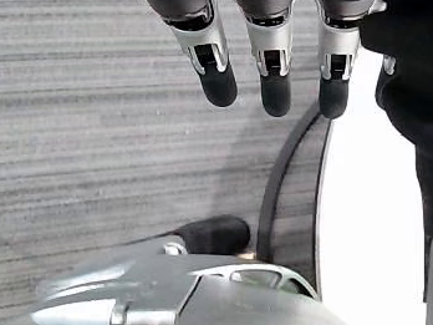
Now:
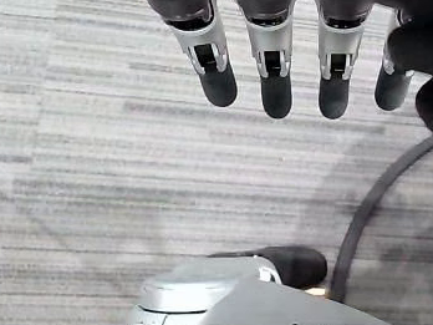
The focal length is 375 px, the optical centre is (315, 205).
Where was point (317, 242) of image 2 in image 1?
[237, 209]
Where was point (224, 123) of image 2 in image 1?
[115, 105]
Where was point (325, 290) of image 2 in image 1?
[252, 255]
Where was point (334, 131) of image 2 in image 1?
hidden
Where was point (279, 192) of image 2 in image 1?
[187, 167]
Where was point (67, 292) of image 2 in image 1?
out of view
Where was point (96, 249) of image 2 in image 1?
[1, 259]
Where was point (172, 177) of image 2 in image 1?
[69, 170]
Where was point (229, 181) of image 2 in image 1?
[132, 164]
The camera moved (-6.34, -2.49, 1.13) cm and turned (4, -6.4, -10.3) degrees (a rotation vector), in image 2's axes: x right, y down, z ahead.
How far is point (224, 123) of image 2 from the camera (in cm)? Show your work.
Same point in image 1: (115, 105)
Lens distortion: small
With the camera's turn undone = (115, 105) rotated by (-4, 6.4, 10.3) degrees = (186, 108)
Shift in x = 186 - 224 = -38 px
Pixels from centre = 186 - 315 = -129 px
Depth = (focal length * move right - pixels from centre * move ahead) / shift = (375 * (-6.34) - (-129) * 1.13) / (-38) = (-2377.5 - (-145.77)) / (-38) = -2231.73 / (-38) = 58.7 cm
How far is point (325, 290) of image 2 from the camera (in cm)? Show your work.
Same point in image 1: (252, 255)
Lens distortion: small
With the camera's turn undone = (252, 255) rotated by (-4, 6.4, 10.3) degrees = (284, 273)
Shift in x = 284 - 325 = -41 px
Pixels from centre = 284 - 315 = -31 px
Depth = (focal length * move right - pixels from centre * move ahead) / shift = (375 * (-6.34) - (-31) * 1.13) / (-41) = (-2377.5 - (-35.03)) / (-41) = -2342.47 / (-41) = 57.1 cm
